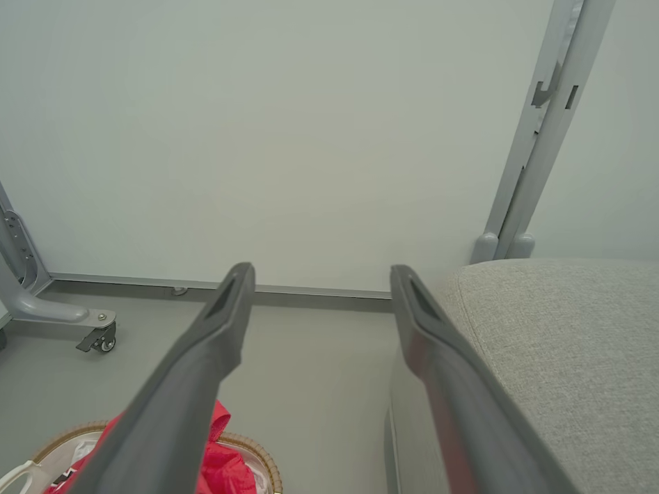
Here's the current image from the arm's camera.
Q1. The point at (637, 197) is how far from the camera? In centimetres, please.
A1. 61.2

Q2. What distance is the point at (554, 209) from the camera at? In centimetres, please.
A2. 63.3

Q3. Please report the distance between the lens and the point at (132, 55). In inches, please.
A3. 20.0

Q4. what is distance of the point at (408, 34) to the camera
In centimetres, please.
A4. 49.6

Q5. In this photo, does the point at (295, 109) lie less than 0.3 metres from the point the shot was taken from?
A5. No.

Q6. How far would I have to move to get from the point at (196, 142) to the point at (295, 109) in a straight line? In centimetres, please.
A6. 18.4

